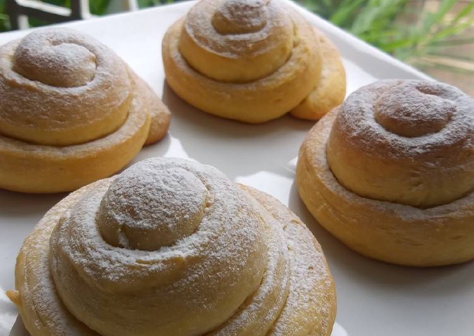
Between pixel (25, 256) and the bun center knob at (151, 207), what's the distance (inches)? Best guess: 2.1 in.
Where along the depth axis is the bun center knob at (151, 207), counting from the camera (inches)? Looks like 9.7 in.
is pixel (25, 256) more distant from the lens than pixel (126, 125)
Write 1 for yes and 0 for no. 0
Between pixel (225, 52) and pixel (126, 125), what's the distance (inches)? ~2.2 in
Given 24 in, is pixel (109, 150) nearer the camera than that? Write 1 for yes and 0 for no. 1
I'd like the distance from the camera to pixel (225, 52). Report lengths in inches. Its depth is about 13.3 in.
